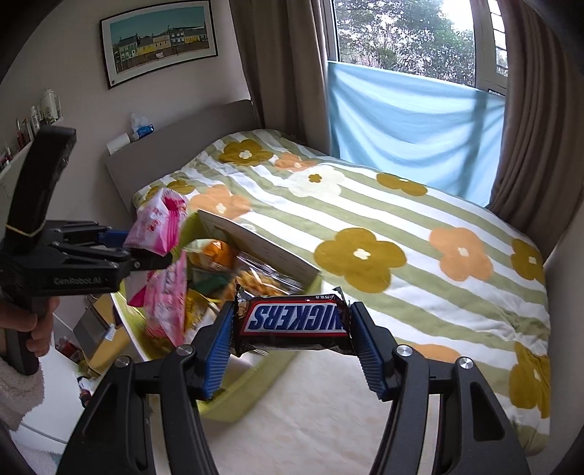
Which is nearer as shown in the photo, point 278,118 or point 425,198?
point 425,198

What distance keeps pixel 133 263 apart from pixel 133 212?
1.179 metres

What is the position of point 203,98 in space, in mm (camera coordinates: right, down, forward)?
(-575, -979, 1127)

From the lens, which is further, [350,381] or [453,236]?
[453,236]

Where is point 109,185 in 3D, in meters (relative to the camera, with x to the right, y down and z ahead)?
(-0.988, -0.351, 0.872)

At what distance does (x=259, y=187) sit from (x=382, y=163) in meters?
0.813

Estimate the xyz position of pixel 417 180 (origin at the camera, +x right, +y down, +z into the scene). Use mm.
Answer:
(775, -430, 1191)

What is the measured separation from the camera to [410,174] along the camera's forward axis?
1198 millimetres

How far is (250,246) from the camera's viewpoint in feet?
1.272

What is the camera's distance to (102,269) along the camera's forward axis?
0.331 feet

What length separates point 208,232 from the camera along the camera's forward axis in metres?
0.464

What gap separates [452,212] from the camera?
30.50 inches

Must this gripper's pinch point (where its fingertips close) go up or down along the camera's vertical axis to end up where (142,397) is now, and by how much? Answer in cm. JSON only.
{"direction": "down", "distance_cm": 1.7}

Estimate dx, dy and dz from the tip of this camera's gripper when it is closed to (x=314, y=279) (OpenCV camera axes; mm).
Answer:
(30, 4, 174)

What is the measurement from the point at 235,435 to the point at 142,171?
1.257 meters

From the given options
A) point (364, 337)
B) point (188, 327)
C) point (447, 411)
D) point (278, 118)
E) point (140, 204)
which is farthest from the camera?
point (278, 118)

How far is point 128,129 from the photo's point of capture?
2.816ft

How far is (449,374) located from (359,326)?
0.152ft

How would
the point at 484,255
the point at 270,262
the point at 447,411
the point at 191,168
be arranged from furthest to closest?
the point at 191,168, the point at 484,255, the point at 270,262, the point at 447,411

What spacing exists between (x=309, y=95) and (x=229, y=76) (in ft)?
1.962

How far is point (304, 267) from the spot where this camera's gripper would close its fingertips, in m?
0.188

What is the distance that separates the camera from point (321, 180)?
1.023 metres

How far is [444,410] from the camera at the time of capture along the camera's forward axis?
52mm

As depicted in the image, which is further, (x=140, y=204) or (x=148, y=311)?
(x=140, y=204)

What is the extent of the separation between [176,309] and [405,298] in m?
0.585

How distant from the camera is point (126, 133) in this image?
2.828 feet

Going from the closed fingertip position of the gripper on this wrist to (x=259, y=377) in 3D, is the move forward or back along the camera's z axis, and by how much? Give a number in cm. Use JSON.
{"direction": "forward", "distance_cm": 11.1}
